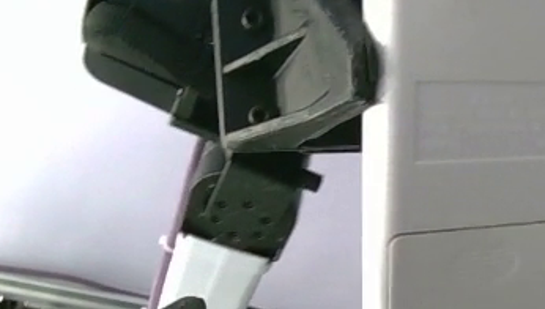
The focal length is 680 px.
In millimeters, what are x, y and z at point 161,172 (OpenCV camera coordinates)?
(-118, 23, 805)

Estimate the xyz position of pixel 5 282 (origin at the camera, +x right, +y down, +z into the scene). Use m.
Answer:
(-0.297, 0.150, 0.841)

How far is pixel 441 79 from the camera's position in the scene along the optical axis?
5.91 inches

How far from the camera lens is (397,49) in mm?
148

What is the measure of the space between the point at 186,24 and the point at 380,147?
0.173 m

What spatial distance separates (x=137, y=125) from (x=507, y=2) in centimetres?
66.7

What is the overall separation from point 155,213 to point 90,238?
0.086 m

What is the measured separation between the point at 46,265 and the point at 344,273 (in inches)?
13.88

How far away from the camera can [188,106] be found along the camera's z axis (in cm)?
33.1

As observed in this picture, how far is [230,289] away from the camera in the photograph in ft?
1.353

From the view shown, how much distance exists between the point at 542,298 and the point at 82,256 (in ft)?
2.495

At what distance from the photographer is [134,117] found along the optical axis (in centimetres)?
78.3

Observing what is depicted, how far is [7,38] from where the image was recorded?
2.536 feet

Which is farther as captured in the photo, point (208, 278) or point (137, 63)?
point (208, 278)

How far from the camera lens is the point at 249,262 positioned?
0.391 m

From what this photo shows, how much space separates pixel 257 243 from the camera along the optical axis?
0.376m

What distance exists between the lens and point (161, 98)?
337 mm

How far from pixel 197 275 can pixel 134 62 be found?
0.460 ft

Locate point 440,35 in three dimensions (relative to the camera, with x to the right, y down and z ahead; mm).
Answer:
(37, -26, 149)
